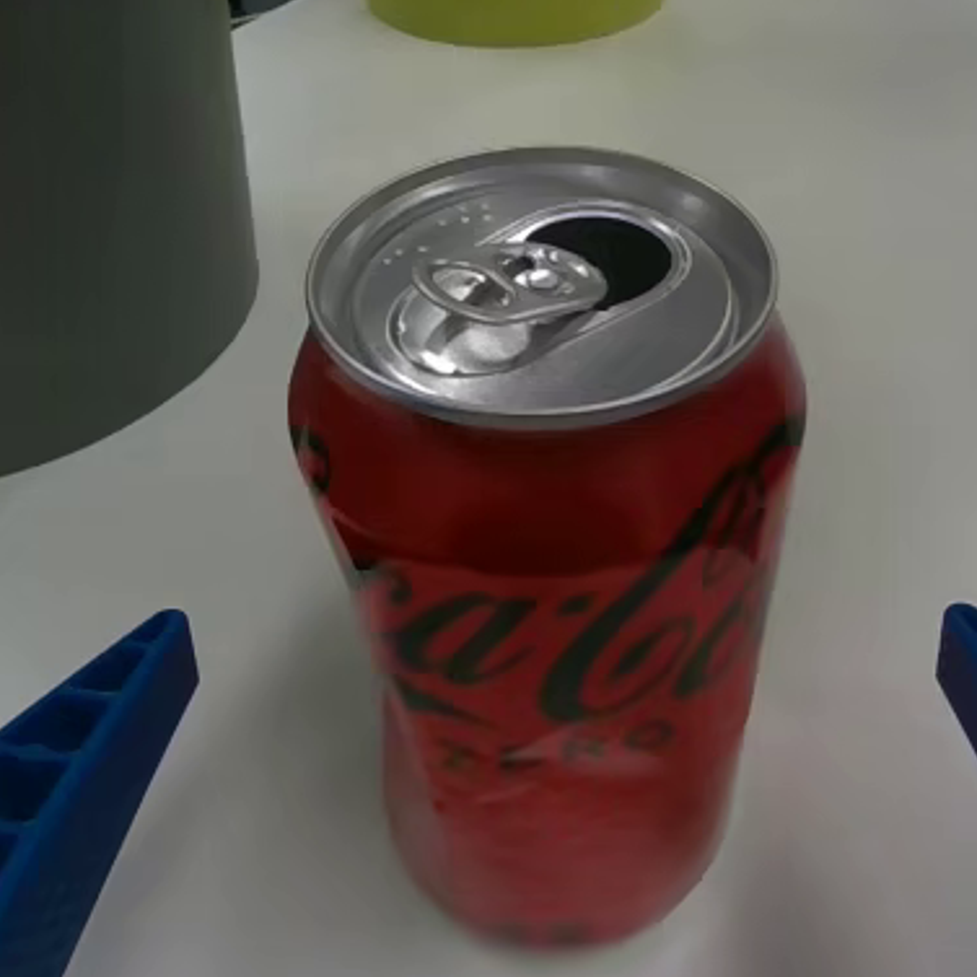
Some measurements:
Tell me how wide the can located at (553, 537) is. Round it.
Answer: About 5 cm
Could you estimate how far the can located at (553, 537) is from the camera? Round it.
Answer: About 11 cm
